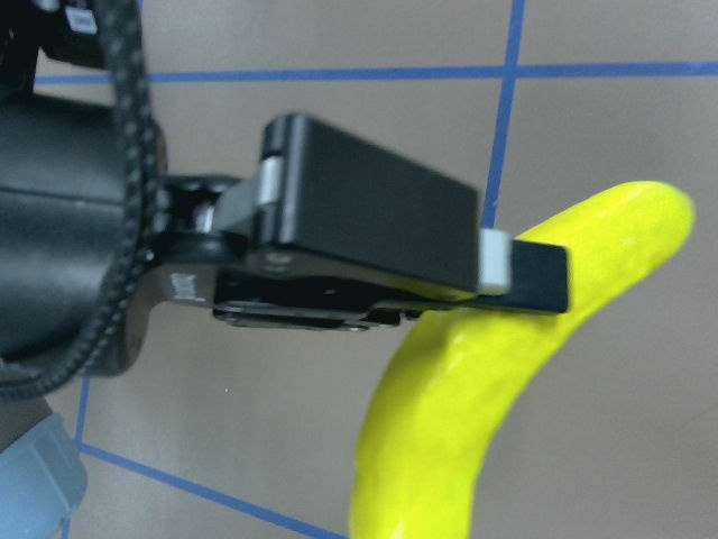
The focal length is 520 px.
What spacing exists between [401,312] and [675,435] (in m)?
0.299

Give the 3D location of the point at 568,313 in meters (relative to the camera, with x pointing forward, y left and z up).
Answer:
(0.144, -0.058, -0.013)

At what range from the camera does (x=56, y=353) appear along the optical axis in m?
0.118

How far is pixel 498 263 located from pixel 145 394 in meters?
0.498

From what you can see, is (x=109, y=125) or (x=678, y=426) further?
(x=678, y=426)

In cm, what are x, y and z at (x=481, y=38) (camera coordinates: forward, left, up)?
(41.5, -9.8, 18.4)

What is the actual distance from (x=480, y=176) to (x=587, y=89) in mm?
98

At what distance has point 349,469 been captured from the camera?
441mm

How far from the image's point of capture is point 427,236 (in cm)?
10.1

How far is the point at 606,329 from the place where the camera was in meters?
0.370

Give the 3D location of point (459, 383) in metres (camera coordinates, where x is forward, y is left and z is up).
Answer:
(0.134, -0.026, -0.030)

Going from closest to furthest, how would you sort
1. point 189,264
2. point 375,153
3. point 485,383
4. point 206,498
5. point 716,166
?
point 375,153 → point 189,264 → point 485,383 → point 716,166 → point 206,498

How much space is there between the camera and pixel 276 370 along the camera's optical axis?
1.550ft

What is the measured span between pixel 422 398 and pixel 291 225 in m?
0.068

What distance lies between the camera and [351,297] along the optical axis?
0.408ft

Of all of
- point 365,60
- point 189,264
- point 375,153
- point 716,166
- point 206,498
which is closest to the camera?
point 375,153

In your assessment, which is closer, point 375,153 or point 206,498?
point 375,153

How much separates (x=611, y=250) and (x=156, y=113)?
510 mm

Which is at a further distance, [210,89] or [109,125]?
[210,89]

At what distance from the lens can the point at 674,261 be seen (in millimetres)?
357

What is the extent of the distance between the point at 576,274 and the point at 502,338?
30 millimetres

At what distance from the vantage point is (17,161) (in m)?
0.112

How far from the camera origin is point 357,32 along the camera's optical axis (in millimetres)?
458
